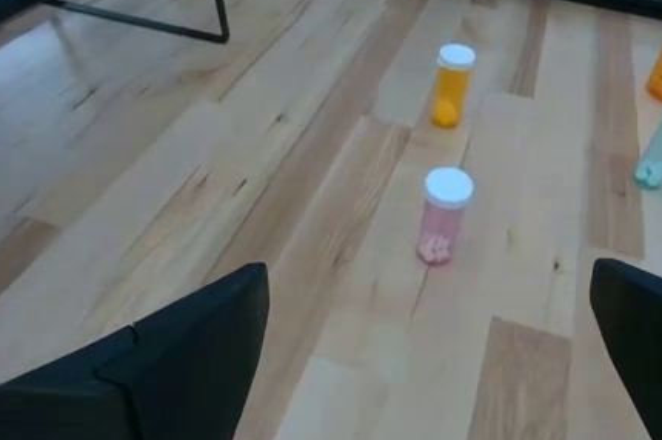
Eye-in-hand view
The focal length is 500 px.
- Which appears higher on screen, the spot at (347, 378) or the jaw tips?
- the jaw tips
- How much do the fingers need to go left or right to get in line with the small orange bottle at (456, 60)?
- right: 4.2 cm
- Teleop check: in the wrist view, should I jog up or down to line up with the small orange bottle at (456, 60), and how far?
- up: 2.5 cm
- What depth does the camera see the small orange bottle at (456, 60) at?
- 36.2 cm
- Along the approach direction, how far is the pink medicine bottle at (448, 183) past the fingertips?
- 16.1 cm
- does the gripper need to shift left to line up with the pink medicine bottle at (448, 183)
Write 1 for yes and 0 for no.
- 0
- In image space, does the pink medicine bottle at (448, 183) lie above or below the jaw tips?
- above
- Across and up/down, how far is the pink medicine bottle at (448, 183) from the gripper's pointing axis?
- right: 2.5 cm; down: 3.1 cm
